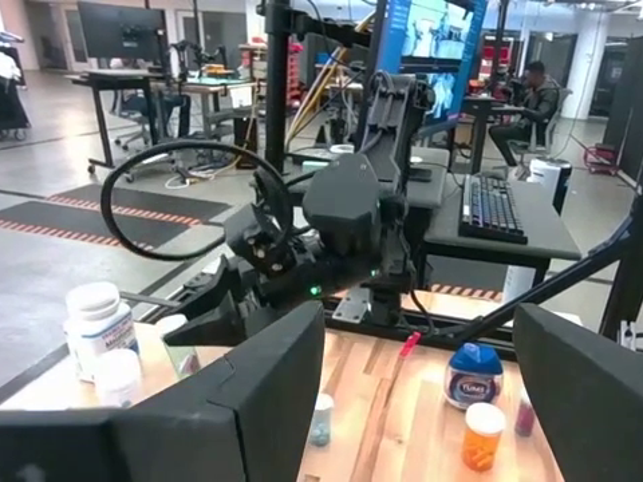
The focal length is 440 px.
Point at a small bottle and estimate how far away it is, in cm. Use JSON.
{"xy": [474, 372], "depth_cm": 55.8}
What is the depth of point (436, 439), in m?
0.545
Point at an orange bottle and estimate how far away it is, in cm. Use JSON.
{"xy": [482, 417], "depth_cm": 49.9}
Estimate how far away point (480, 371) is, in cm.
55.6
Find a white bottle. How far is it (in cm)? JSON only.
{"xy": [99, 323], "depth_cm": 38.1}
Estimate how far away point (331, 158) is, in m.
1.122
